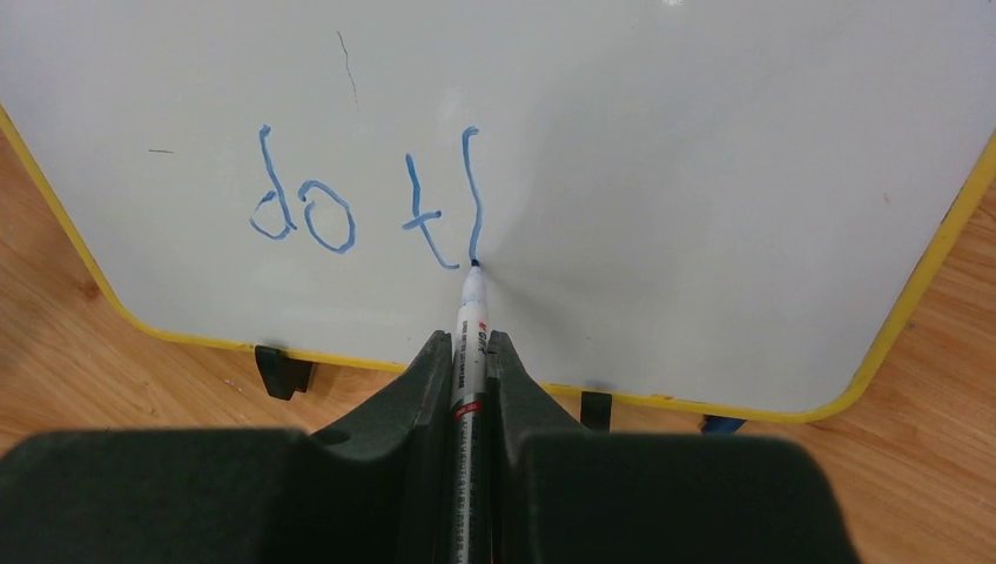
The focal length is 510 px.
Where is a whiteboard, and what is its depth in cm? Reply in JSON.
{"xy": [717, 152], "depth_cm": 15.2}
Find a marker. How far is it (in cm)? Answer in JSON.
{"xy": [468, 496], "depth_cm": 8.9}
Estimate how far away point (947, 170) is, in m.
0.141
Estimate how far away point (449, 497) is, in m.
0.089
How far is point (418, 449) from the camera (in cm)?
7.4
